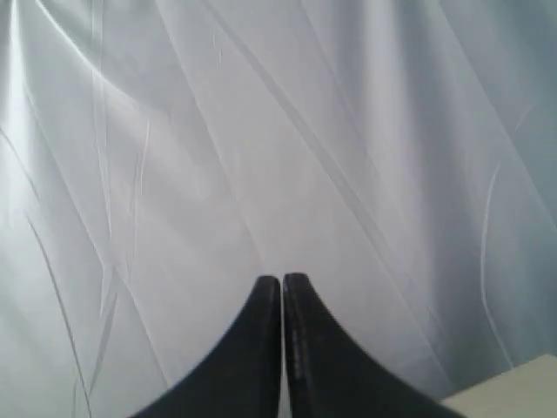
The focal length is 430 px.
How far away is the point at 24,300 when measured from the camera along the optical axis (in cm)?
85.8

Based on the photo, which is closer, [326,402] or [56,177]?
[326,402]

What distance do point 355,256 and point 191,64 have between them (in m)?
0.492

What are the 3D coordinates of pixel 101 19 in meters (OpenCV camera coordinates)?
(-0.350, -0.341, 0.862)

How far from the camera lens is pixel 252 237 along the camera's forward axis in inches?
32.34

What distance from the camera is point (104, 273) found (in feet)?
2.766

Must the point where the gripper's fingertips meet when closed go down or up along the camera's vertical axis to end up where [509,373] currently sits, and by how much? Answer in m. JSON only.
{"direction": "down", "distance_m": 0.247}

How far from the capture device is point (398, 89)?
0.826 meters

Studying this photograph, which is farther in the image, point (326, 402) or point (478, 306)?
point (478, 306)

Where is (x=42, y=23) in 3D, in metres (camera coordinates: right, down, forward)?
(-0.471, -0.335, 0.868)

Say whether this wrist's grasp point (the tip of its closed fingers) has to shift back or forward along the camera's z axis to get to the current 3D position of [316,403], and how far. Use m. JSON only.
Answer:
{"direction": "back", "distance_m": 0.058}

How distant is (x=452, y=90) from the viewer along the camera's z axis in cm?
82.0

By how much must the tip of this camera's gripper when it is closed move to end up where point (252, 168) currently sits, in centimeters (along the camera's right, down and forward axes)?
(-4.9, -7.7, 71.2)

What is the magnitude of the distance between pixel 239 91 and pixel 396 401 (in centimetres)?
81.8

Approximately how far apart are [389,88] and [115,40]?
54.8 cm

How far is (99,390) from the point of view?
83.1cm

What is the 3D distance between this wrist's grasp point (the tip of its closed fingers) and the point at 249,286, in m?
0.710

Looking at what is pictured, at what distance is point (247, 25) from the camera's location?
84.8 centimetres

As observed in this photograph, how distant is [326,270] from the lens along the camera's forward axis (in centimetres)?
80.6

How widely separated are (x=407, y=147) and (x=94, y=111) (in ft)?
2.028

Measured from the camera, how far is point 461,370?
792 millimetres

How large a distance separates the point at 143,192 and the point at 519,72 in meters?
0.752

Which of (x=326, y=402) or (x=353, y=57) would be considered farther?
(x=353, y=57)

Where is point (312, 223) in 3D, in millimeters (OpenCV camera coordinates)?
(66, 62, 817)

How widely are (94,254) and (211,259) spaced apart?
0.234 meters
